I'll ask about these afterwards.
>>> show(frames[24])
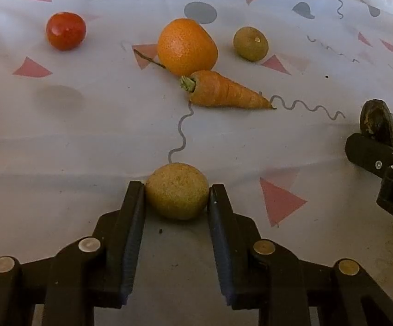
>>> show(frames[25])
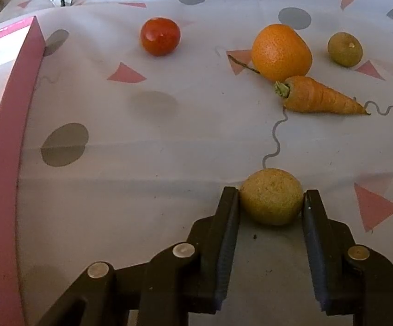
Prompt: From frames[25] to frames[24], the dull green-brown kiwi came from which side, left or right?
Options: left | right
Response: right

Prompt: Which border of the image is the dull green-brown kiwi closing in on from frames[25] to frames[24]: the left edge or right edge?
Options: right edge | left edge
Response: left edge

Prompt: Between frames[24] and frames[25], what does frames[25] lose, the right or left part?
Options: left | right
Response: right

